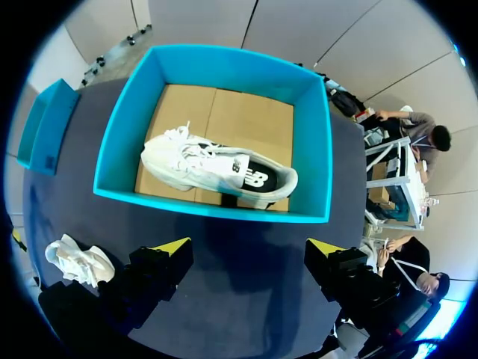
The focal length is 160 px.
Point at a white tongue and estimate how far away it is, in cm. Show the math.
Pixel: (231, 166)
Opposite edges: (202, 161), (246, 172)
Apparent size = √((246 − 202)² + (172 − 161)²) = 45 px
Real size ≈ 6.9 cm
Depth = focal length × real size ÷ apparent size = 160 × 6.9 ÷ 45 = 24.5 cm
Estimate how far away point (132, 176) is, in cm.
26.6
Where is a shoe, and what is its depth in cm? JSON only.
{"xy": [183, 160], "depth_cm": 22.7}
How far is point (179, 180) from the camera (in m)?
0.24
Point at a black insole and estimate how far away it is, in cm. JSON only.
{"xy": [261, 177], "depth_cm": 29.7}
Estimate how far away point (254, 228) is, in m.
0.34
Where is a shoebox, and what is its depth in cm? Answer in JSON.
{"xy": [240, 120], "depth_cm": 34.9}
